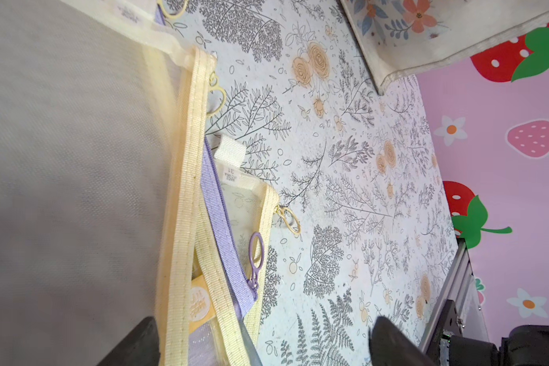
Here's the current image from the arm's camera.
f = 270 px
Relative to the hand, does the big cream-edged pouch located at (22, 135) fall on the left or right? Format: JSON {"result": "left"}
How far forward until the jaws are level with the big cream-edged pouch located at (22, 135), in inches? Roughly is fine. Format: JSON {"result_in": 2}
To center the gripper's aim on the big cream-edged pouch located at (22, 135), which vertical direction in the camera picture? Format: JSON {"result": "up"}
